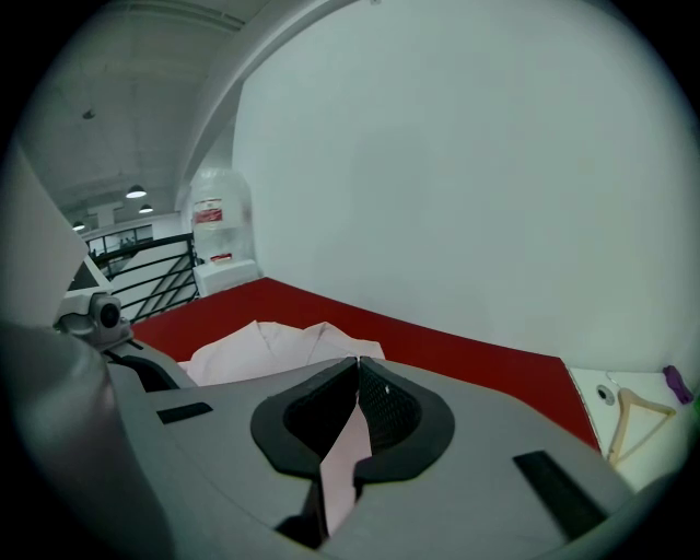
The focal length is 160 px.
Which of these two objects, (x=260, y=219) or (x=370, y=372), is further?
(x=260, y=219)

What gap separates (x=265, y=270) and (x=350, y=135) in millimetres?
706

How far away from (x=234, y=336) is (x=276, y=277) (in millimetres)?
438

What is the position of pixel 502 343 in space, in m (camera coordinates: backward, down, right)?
(-0.316, 0.163, 0.363)

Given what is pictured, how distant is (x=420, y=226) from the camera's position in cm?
36.7

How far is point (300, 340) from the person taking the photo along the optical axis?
1.153 ft

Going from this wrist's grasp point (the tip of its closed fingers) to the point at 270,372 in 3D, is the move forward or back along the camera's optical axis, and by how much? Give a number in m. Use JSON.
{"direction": "forward", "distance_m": 0.153}

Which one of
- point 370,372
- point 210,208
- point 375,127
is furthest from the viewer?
point 210,208

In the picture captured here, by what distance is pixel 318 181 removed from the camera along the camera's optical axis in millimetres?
480

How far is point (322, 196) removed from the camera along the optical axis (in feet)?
1.605

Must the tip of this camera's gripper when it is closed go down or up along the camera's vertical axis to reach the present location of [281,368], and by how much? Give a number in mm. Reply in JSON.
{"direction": "down", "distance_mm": 117}

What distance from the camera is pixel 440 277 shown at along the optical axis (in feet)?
1.221

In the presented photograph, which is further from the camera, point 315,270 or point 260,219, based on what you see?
point 260,219

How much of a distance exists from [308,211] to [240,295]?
0.427 metres

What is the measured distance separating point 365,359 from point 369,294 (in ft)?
1.289

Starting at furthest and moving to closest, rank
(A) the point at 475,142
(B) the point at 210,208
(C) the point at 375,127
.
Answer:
(B) the point at 210,208 → (C) the point at 375,127 → (A) the point at 475,142

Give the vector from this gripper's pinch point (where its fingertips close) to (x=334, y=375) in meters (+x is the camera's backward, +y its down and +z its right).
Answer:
(0.023, 0.001, -0.006)

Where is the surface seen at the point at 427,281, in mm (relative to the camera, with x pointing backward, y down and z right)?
(-392, 7, 174)

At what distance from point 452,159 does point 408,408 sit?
17.05 inches

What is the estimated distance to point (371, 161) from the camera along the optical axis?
0.379m

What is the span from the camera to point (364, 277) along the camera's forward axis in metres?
0.484

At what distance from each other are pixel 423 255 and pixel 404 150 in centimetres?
26.2

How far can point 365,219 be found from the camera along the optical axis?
435mm

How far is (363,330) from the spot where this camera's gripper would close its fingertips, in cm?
31.7

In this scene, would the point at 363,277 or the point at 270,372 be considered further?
the point at 363,277

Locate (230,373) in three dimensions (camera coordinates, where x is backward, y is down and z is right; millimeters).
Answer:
(-237, 176, -235)

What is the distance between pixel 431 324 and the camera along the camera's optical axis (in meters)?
0.410
